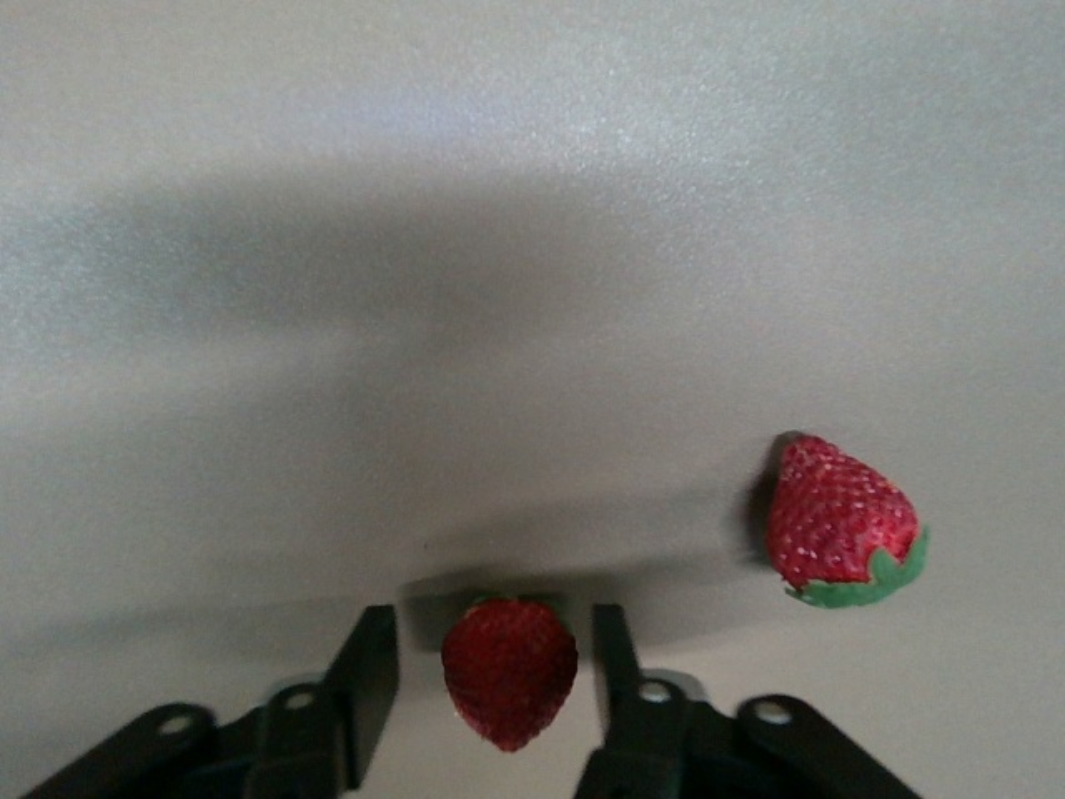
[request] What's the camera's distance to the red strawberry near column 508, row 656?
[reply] about 14.1 cm
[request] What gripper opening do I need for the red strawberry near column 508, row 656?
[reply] about 3.0 cm
